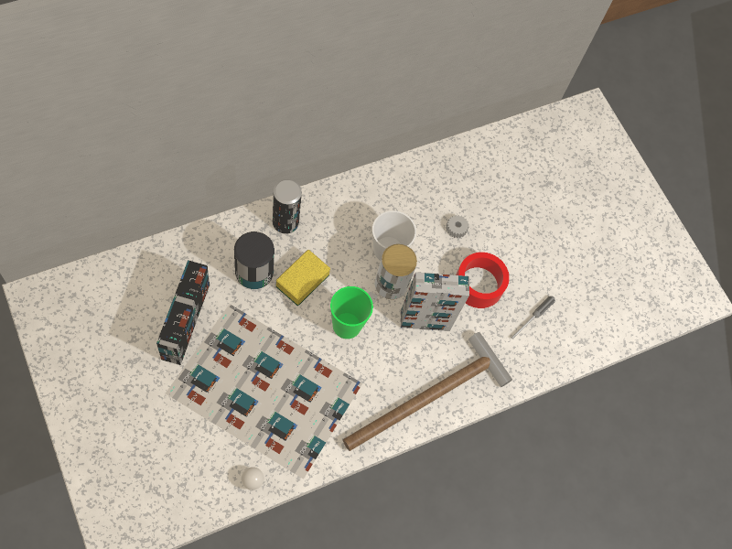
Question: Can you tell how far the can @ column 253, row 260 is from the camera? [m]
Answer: Somewhere near 1.71 m.

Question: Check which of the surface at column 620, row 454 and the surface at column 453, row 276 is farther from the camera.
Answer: The surface at column 620, row 454 is farther.

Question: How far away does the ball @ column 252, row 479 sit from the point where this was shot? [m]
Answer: I'd estimate 1.62 m.

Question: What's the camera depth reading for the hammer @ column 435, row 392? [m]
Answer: About 1.73 m from the camera.

